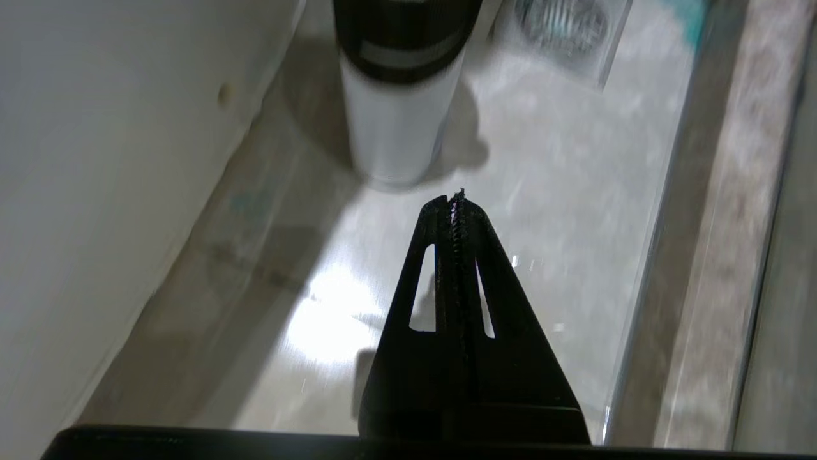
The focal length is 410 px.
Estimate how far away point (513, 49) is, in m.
0.35
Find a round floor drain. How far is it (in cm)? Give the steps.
Location: (563, 24)
Edges: (521, 28), (606, 28)
Apparent size = 606 − 521 = 85 px
Actual size ≈ 7.8 cm
Distance from the camera = focal length × actual size / apparent size = 410 × 7.8 / 85 = 37.6 cm
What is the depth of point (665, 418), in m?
0.24
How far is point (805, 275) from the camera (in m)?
0.26
